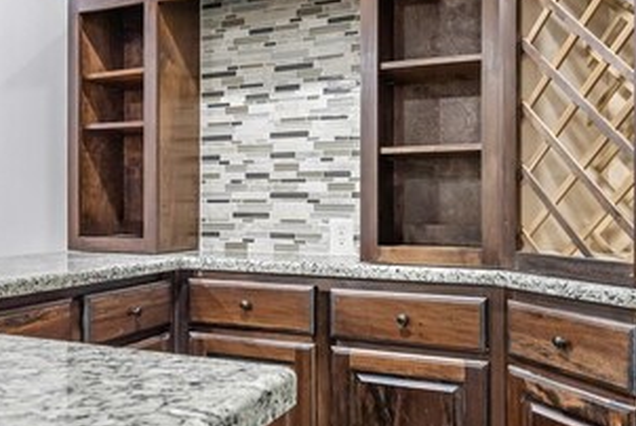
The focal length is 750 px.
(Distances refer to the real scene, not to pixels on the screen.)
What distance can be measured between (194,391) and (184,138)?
2180 millimetres

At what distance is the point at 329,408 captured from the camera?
2238mm

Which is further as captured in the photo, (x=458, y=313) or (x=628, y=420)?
(x=458, y=313)

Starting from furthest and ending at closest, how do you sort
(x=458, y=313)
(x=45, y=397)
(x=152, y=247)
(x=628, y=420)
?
1. (x=152, y=247)
2. (x=458, y=313)
3. (x=628, y=420)
4. (x=45, y=397)

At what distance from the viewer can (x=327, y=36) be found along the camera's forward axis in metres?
2.69

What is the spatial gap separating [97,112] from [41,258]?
65 centimetres

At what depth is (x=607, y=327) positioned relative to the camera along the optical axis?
171 cm

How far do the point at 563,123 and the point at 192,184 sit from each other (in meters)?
1.43

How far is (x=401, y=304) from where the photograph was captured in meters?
2.15

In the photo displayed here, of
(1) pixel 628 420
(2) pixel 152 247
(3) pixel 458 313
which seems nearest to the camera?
(1) pixel 628 420

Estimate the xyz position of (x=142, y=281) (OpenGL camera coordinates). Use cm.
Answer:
(-56, -22, -233)

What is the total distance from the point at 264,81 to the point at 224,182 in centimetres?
42

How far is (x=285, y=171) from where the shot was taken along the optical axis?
9.12 ft

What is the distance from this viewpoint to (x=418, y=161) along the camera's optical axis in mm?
2538

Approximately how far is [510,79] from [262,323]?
102 centimetres

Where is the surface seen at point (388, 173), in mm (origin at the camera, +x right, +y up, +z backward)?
(223, 129, -2467)

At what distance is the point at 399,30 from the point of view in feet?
8.24

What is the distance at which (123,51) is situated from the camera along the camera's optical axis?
303 cm

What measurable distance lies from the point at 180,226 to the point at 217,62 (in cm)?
66

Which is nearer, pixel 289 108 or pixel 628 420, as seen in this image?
pixel 628 420

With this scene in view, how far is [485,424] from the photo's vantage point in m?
2.06

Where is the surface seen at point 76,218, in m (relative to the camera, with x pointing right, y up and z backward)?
(-0.93, -0.02, -2.81)

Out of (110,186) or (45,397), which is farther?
(110,186)
